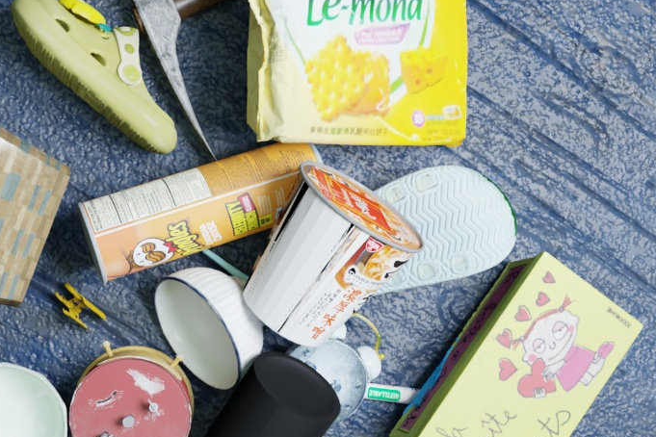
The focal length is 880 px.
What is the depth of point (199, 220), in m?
0.762
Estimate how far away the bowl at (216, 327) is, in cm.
81.4
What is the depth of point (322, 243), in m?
0.694
